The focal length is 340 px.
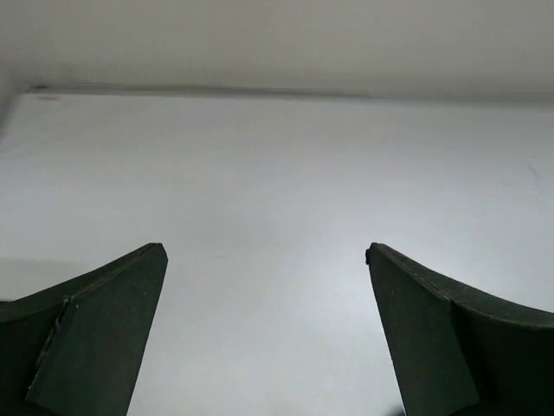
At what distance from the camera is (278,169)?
51.0 centimetres

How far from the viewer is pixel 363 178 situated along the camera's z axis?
0.498 meters

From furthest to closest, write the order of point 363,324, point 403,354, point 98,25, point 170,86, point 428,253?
point 170,86 > point 98,25 > point 428,253 > point 363,324 > point 403,354

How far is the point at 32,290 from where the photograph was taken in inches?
17.56

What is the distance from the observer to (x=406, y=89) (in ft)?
1.776

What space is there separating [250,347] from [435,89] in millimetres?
471

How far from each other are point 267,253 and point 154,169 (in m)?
0.221

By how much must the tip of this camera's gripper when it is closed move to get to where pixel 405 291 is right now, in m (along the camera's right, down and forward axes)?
(0.046, 0.009, -0.041)

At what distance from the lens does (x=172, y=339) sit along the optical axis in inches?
16.37

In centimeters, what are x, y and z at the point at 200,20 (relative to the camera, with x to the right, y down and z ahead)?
(-11.1, -27.0, 47.2)

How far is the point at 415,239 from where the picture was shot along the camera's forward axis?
18.00 inches

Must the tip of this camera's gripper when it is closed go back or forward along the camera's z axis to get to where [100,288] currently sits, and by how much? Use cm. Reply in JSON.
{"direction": "back", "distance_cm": 5.3}

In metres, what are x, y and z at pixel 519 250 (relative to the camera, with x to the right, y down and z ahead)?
(0.320, 0.049, 0.446)

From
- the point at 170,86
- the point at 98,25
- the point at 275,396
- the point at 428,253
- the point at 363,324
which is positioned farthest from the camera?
the point at 170,86

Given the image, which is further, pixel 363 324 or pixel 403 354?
pixel 363 324

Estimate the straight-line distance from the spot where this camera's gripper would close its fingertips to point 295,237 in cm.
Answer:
31.7

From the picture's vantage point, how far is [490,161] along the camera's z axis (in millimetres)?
503

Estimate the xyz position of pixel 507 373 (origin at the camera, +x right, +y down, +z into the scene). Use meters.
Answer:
(0.041, 0.029, 0.061)

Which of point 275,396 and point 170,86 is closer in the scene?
point 275,396

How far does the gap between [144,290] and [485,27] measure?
512 mm

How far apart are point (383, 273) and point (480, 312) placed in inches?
2.36

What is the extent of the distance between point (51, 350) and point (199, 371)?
1.187 ft

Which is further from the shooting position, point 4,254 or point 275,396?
point 4,254

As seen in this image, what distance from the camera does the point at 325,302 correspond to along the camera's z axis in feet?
1.401

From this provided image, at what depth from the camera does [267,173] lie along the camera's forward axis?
50.8cm

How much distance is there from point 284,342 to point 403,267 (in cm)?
33.2

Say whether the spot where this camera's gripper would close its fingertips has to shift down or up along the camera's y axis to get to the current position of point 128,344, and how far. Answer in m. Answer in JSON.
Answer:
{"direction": "down", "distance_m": 0.029}
